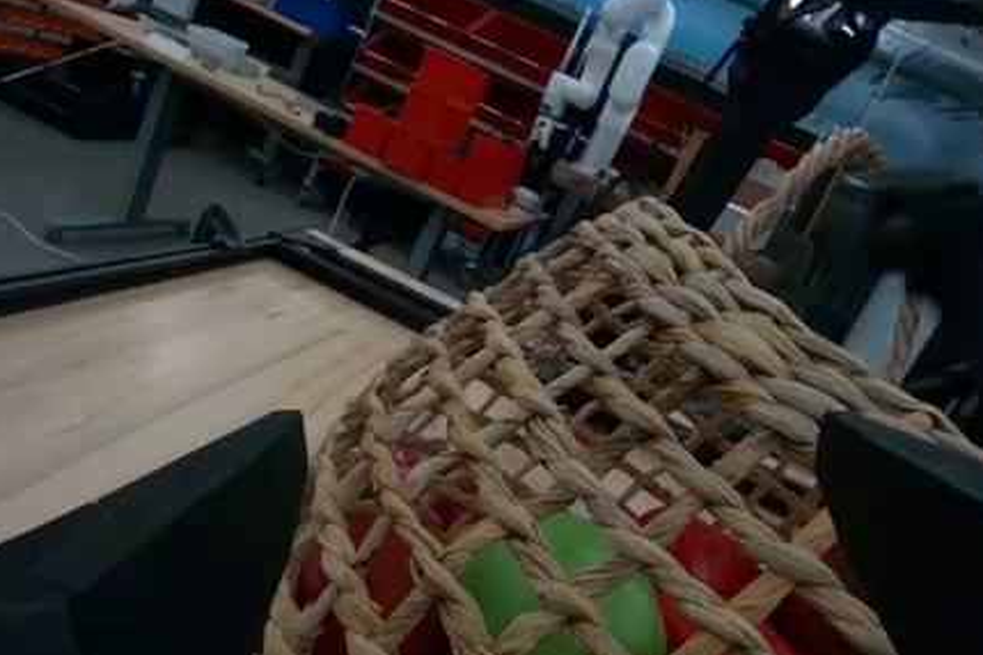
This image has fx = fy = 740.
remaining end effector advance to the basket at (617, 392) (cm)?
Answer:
6 centimetres
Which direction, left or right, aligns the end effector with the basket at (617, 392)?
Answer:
right
